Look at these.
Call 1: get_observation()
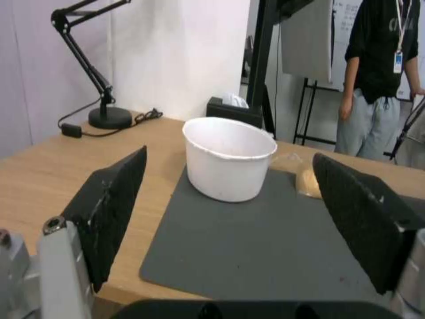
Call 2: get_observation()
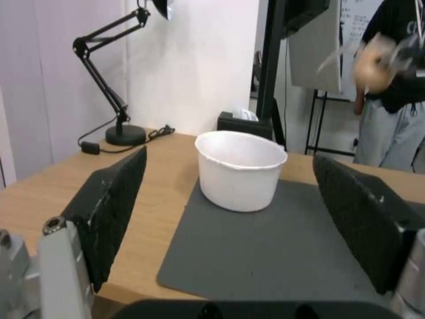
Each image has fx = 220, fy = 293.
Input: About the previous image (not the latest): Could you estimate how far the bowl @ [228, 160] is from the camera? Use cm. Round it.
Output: 42
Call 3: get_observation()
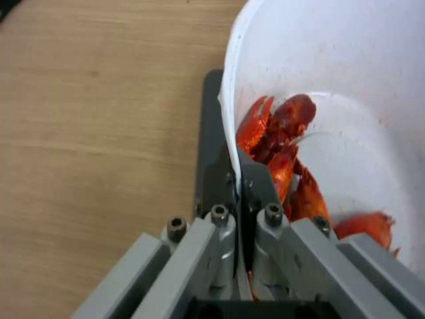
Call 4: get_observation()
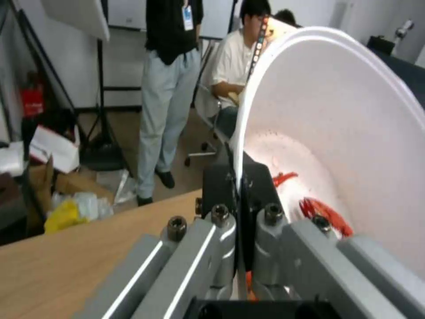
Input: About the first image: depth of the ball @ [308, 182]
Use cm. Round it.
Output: 54
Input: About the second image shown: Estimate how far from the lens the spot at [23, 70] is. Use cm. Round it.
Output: 89
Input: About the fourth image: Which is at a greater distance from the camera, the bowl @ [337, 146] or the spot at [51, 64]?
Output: spot at [51, 64]
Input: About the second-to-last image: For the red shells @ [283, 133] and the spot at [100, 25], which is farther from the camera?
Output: spot at [100, 25]
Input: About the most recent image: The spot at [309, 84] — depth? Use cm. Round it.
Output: 21
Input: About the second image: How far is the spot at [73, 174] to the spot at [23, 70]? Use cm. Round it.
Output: 61
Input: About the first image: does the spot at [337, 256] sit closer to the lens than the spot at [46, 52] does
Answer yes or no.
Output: yes
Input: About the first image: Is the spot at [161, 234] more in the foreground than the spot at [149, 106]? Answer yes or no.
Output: yes
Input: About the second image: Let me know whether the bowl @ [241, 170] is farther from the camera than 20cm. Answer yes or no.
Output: yes
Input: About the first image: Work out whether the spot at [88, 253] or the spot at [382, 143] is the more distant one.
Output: spot at [382, 143]
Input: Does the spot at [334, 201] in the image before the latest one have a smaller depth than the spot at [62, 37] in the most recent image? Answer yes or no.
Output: yes
